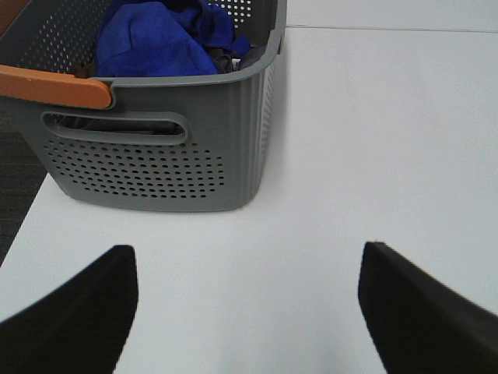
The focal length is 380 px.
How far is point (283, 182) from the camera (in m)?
0.459
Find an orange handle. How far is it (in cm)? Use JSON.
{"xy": [54, 86], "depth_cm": 28.2}
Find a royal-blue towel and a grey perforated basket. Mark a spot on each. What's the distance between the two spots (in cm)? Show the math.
Royal-blue towel: at (159, 40), depth ~ 50.4 cm
Grey perforated basket: at (156, 156), depth ~ 34.6 cm
Offset in the image plane ~ 16.0 cm
Depth offset = 50.4 - 34.6 = 15.8 cm
Total distance = sqrt(offset in the image plane**2 + depth offset**2) = sqrt(16.0**2 + 15.8**2) = 22.5 cm
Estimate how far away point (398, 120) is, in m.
0.527
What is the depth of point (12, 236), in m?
1.127
